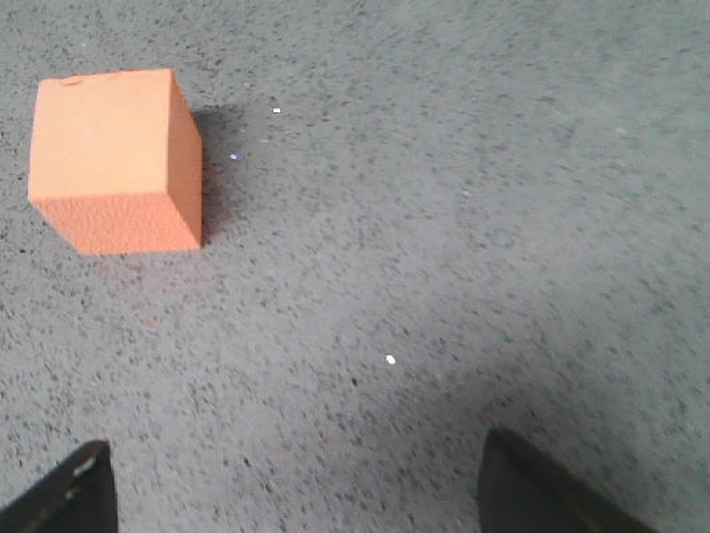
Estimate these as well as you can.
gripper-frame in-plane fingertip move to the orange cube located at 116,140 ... Left 8 cm; up 4 cm.
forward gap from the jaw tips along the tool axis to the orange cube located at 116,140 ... 19 cm.
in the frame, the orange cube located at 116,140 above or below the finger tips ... Above.
